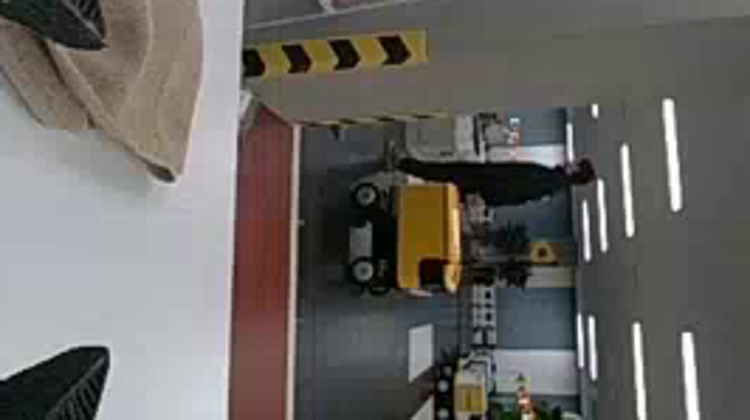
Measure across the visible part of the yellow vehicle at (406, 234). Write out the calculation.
Physical size ≈ 71.8 cm
Edges: (406, 184), (406, 288)
Size in pixels = 288 - 184 = 104 px
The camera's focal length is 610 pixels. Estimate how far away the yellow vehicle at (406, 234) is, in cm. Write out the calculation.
Distance = focal length * physical size / size in pixels = 610 * 71.8 / 104 = 421.1 cm
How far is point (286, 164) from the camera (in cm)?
312.7
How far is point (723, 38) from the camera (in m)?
2.076
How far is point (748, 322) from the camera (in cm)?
433.0
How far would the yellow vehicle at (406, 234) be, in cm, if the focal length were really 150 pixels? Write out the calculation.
Distance = focal length * physical size / size in pixels = 150 * 71.8 / 104 = 103.6 cm
